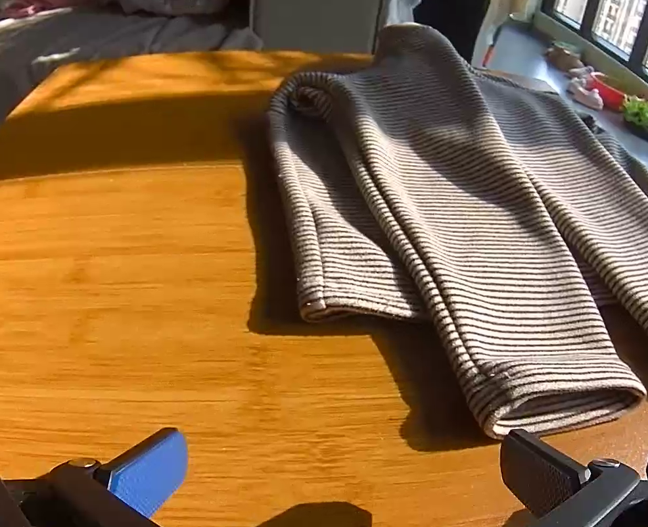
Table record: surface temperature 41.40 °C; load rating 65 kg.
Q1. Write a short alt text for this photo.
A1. A striped garment lies on a sunlit wooden table in front of an open gripper.

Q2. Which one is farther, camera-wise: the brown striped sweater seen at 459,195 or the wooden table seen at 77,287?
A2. brown striped sweater

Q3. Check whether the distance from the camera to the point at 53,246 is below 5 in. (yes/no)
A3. No.

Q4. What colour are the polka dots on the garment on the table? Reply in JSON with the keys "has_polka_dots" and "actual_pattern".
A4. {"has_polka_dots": false, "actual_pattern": "stripes"}

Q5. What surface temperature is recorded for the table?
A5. The table's recorded surface temperature is 41.40 °C.

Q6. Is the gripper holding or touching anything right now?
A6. No, the gripper's jaws are open and not holding anything.

